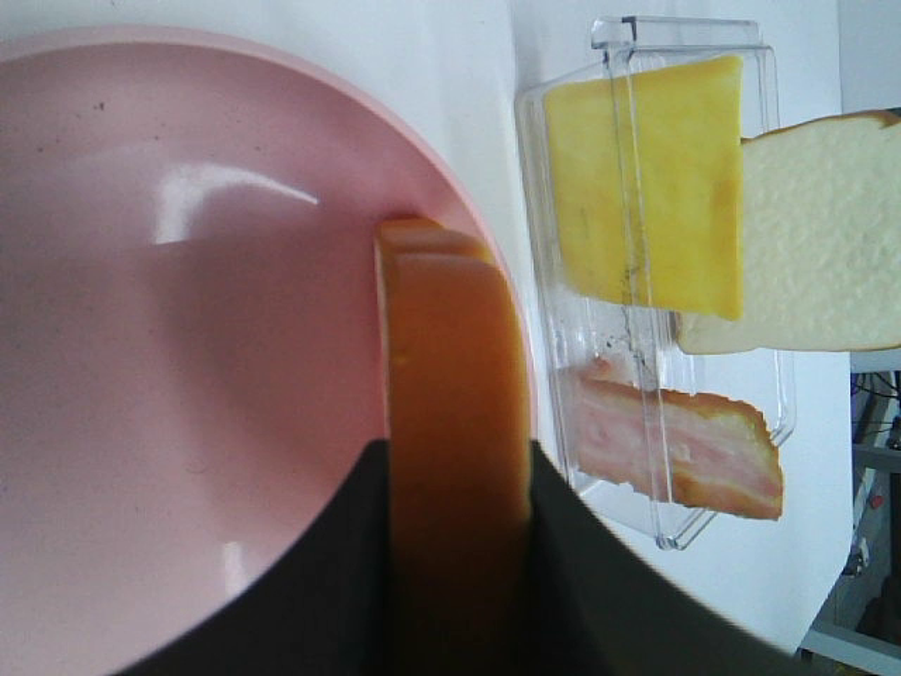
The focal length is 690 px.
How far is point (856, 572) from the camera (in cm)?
287.3
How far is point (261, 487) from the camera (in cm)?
19.0
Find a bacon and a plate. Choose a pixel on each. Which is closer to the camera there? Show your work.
Bacon: at (721, 457), depth ≈ 24.1 cm
Plate: at (199, 183), depth ≈ 17.3 cm
Comparison: 17.3 < 24.1
Closer: plate
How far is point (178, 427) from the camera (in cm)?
17.4
